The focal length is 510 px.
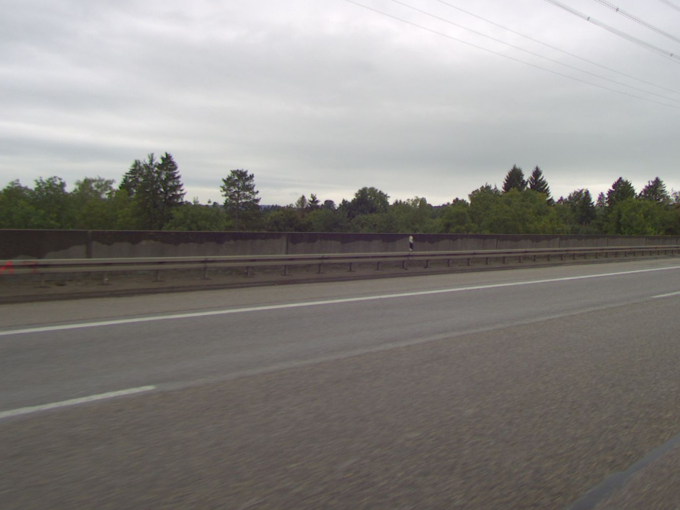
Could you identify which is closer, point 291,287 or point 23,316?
point 23,316

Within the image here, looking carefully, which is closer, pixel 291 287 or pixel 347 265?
pixel 291 287

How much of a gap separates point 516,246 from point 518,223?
42421 mm

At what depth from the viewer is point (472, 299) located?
11.2 m

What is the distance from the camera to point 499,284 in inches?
578

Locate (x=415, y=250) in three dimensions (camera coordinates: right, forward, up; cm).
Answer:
(291, 1948, 17)

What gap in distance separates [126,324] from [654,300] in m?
10.9

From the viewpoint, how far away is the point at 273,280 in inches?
597

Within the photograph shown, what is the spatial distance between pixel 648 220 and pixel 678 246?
38266mm

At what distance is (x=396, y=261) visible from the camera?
20551 millimetres

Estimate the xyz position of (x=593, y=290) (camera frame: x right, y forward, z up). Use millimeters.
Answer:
(6749, 13437, -907)

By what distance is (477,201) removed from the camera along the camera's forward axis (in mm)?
68296

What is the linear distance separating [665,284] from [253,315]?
499 inches

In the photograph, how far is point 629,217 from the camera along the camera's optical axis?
71.0 m

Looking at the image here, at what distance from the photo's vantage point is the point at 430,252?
20.0 meters

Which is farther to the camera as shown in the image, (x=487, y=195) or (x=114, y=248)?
(x=487, y=195)

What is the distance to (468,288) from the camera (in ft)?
44.5

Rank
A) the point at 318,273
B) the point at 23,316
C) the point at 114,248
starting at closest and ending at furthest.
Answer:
the point at 23,316
the point at 114,248
the point at 318,273

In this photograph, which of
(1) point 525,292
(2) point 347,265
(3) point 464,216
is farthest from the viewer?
(3) point 464,216

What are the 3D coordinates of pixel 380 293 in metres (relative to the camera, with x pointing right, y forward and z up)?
(0.99, 12.59, -0.89)

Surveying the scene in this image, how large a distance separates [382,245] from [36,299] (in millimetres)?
11914

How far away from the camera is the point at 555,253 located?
91.8 ft

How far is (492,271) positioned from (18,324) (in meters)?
15.6
